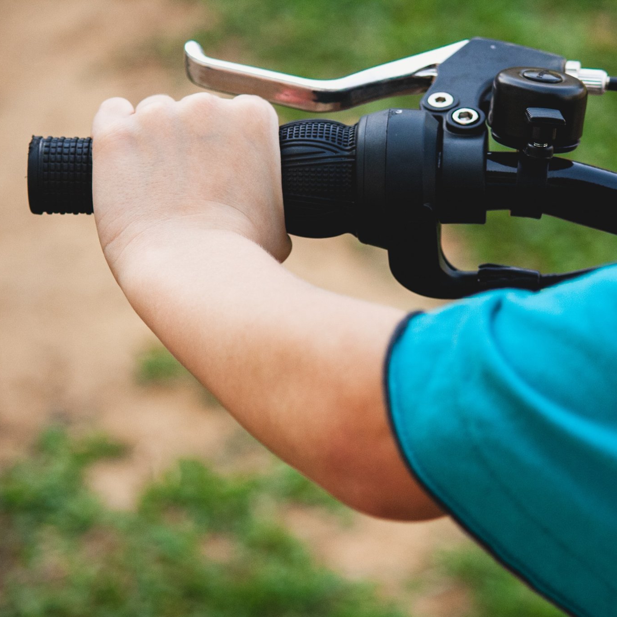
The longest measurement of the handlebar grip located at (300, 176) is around eleven centimetres.
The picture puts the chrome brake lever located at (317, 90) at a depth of fifty centimetres.
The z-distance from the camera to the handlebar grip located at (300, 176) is forty-seven centimetres.
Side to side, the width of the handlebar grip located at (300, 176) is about four centimetres.
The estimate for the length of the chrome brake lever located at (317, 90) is nine centimetres.
